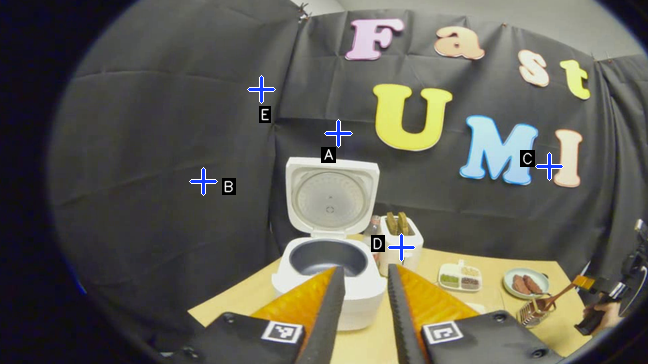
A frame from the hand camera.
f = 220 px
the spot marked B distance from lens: 80.0 centimeters
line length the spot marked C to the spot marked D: 87.2 centimeters
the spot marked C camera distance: 58.5 centimeters
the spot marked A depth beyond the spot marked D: 39.2 centimeters
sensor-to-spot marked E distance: 96.6 centimeters
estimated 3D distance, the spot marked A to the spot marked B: 66.4 centimeters
